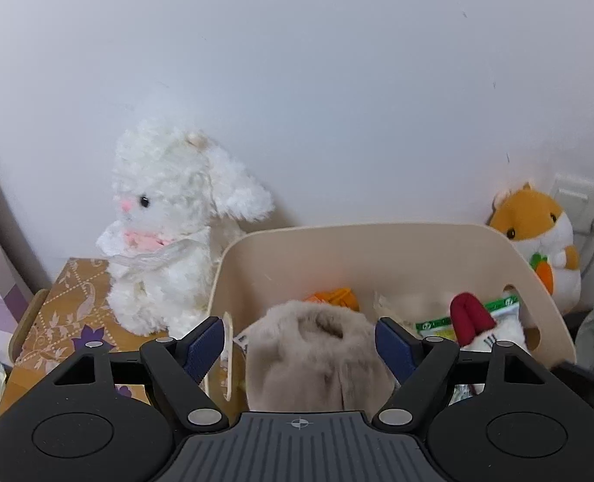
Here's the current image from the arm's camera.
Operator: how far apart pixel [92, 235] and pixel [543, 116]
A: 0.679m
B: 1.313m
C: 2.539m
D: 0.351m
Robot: A
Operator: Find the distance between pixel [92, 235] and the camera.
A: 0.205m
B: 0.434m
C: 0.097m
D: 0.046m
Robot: B
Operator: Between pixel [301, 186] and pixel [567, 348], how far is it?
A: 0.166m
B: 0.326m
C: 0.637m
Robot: B
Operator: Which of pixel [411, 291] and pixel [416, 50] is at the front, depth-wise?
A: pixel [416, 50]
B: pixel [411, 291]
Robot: A
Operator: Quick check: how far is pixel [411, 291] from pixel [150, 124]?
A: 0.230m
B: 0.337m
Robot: B
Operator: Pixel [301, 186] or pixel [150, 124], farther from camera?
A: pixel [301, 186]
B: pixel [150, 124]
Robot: A
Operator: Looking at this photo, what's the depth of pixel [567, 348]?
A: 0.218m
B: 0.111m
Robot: A
